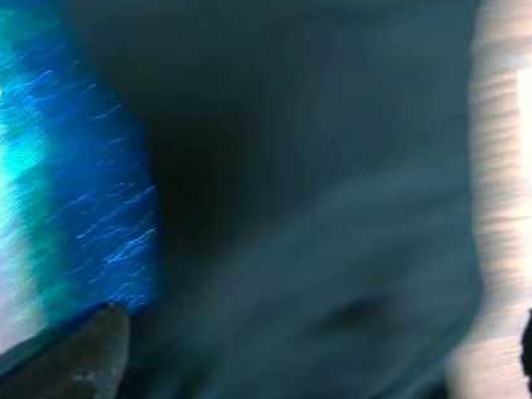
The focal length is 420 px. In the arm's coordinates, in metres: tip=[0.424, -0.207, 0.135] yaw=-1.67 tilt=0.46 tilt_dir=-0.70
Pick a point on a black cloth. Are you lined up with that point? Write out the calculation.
Black cloth: at (283, 54)
Where the gripper would land: (252, 221)
Gap right in the image ≈ 0.017 m
Gap up in the image ≈ 0.090 m
Image right, in the arm's axes = (cos(yaw), sin(yaw)) = (cos(-1.67), sin(-1.67)) = (-0.099, -0.995)
Image up, in the arm's axes = (-sin(yaw), cos(yaw)) = (0.995, -0.099)
Move = gap right * image right + gap up * image up = 0.017 * (-0.099, -0.995) + 0.090 * (0.995, -0.099) = (0.088, -0.026) m
Goal = tip + move = (0.424, -0.207) + (0.088, -0.026) = (0.512, -0.233) m
Length of the move = sqrt(0.088^2 + (-0.026)^2) = 0.092 m
Lined up (within 0.02 m)? 0.092 >= 0.02, so no
